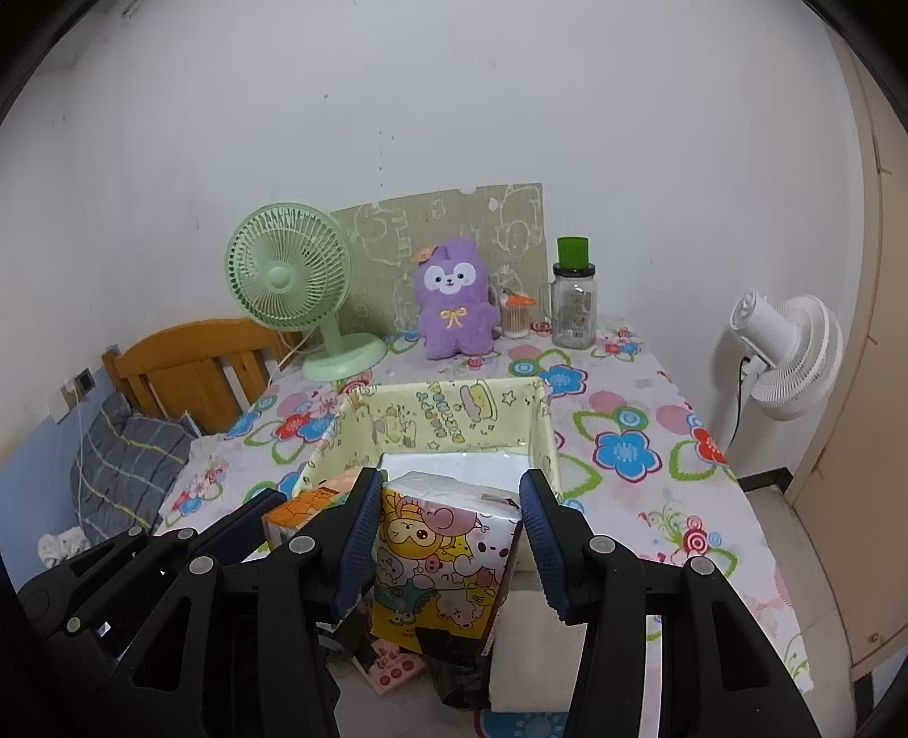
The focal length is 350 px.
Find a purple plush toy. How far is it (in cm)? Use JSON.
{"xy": [458, 316], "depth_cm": 57.7}
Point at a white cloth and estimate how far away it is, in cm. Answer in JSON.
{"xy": [537, 651], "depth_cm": 17.1}
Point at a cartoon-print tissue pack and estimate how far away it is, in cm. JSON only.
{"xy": [446, 541], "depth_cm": 10.8}
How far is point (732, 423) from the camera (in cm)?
62.3
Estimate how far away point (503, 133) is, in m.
0.51
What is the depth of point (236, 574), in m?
0.07
